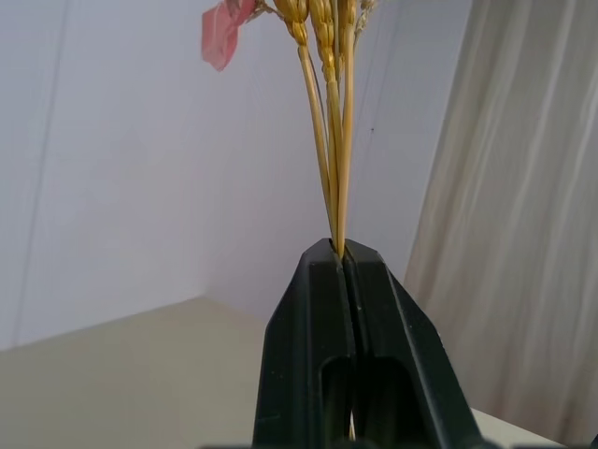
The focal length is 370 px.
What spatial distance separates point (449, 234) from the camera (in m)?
1.30

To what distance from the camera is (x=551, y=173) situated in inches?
44.39

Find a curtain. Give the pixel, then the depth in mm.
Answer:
[523, 215], 1173 mm

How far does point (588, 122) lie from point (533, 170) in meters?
0.19

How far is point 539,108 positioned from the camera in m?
1.14

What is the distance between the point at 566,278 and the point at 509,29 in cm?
80.9

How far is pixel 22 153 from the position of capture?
436 millimetres

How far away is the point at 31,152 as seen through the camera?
0.44 meters

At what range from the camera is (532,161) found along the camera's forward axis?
3.794 feet

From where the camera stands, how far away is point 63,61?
0.45 metres

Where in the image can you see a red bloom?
(222, 33)

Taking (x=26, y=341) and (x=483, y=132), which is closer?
(x=26, y=341)

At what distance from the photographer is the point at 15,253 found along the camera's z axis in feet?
1.49

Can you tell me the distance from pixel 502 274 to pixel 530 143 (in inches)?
16.95

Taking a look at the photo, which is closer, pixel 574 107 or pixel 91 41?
pixel 91 41

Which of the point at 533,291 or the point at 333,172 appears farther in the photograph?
the point at 533,291

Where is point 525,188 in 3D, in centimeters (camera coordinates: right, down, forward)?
(72.5, -12.0, 116.8)

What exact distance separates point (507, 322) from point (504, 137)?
0.61 m

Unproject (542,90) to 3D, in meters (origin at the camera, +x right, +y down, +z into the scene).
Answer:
(0.758, -0.424, 1.133)
